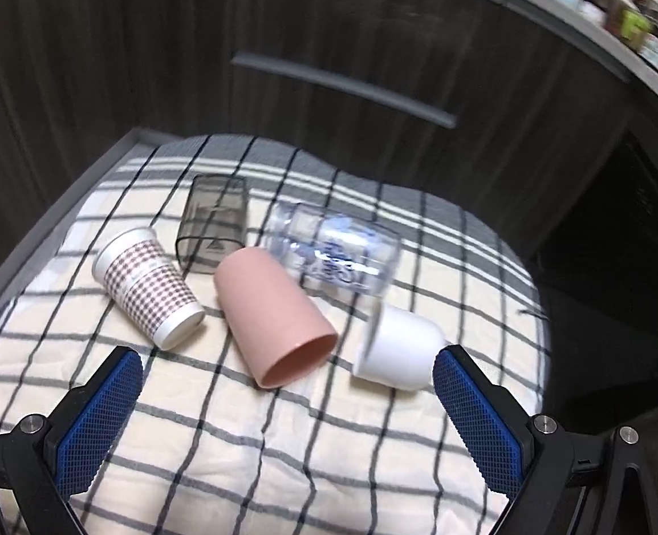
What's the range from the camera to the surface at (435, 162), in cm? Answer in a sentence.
Measured from the camera, the surface at (435, 162) is 86.8 cm away.
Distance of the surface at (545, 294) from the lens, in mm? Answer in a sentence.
The z-distance from the camera to the surface at (545, 294) is 838 mm.
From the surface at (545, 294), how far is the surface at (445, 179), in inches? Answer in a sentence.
The actual distance between the surface at (545, 294) and the surface at (445, 179) is close to 16.8 in.
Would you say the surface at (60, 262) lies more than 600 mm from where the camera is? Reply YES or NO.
NO
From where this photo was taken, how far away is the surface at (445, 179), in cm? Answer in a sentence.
The depth of the surface at (445, 179) is 89.7 cm.
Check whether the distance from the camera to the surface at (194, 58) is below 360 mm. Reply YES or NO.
NO
